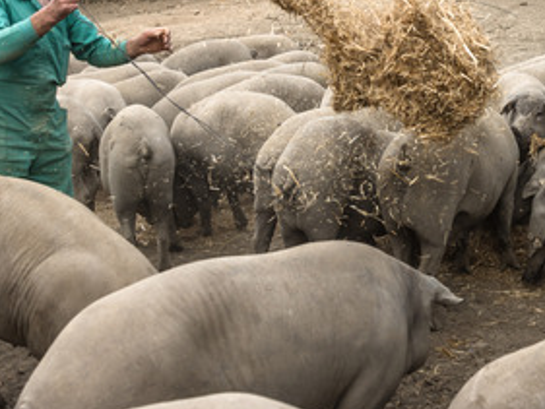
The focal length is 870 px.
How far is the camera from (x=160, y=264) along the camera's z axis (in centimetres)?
807

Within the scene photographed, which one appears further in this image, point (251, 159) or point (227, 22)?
point (227, 22)

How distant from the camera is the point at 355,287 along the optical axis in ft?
14.8

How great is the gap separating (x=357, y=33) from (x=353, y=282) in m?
2.22

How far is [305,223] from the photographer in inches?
268

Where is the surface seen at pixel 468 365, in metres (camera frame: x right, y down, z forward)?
(1.37, 1.13, 5.98)

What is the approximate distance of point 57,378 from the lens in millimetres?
3855

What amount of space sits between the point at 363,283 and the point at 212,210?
502 centimetres

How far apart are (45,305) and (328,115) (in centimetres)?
312

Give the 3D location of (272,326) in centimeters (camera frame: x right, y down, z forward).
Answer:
(1, 59, 425)

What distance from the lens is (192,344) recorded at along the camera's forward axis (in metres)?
4.05

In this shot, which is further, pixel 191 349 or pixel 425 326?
pixel 425 326

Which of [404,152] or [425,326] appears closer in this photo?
[425,326]

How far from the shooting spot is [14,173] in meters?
5.53

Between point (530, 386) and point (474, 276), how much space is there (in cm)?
386

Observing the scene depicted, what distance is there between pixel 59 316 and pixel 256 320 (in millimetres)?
1145

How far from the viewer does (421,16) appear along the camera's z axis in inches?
224

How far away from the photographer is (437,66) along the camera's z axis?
577 centimetres

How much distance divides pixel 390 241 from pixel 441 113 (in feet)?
6.67

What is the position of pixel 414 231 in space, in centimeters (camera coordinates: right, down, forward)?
(114, 22, 691)

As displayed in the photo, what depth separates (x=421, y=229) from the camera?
6731 millimetres

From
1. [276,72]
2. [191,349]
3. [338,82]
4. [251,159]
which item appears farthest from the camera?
[276,72]

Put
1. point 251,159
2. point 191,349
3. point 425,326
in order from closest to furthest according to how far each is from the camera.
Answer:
point 191,349
point 425,326
point 251,159
